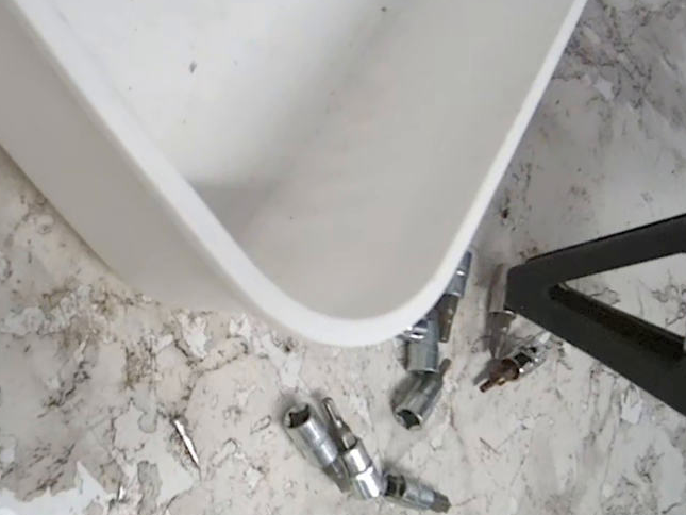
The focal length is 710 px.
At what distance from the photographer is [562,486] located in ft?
1.146

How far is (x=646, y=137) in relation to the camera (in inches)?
17.72

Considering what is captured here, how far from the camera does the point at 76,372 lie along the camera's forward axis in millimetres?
170

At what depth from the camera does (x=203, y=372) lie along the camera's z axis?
0.202 m

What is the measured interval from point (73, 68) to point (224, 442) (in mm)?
126

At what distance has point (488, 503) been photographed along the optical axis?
12.01 inches

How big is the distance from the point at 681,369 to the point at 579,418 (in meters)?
0.121

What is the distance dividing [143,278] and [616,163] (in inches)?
12.42

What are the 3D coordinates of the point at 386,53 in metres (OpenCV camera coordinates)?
(0.013, -0.068, 0.271)

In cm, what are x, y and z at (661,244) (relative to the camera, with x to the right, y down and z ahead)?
(9.3, -0.3, 25.1)

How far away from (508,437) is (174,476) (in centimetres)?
17.0

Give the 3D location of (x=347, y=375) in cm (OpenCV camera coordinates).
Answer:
(-0.1, 3.8, 24.8)

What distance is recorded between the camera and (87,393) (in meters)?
0.172

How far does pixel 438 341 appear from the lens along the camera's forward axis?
275mm

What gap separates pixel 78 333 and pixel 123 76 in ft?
0.218

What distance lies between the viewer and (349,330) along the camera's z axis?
5.93 inches

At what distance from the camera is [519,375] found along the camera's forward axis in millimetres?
312

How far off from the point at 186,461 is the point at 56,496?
0.041 metres
